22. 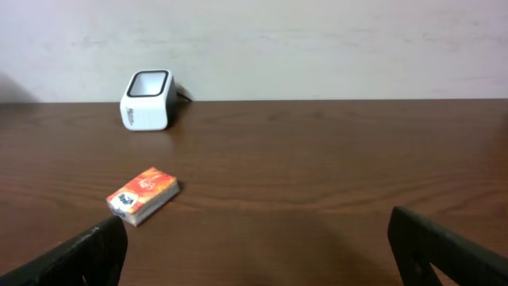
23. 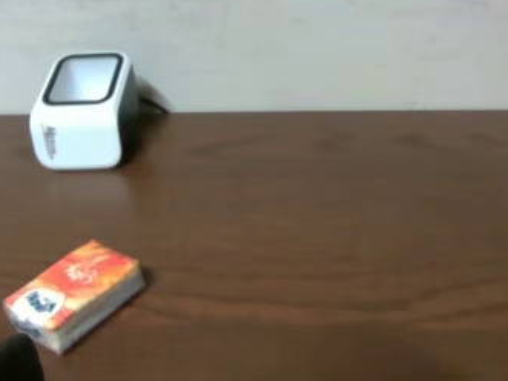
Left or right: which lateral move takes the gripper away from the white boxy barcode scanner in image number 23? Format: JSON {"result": "right"}
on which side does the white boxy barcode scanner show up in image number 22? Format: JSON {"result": "left"}
